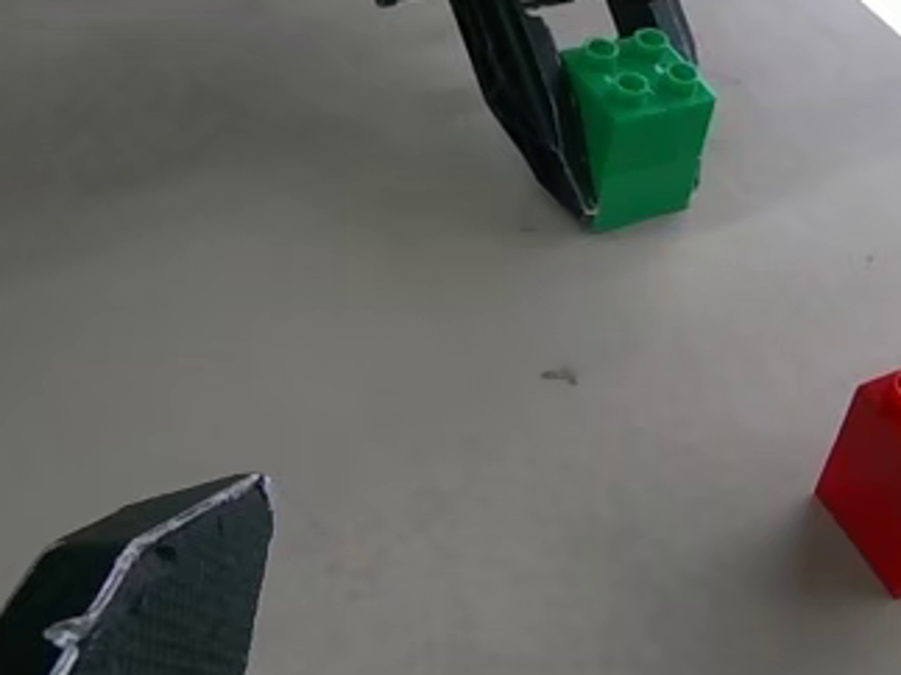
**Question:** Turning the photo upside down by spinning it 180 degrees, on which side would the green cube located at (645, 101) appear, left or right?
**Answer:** left

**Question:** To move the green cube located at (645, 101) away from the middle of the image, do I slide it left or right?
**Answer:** right

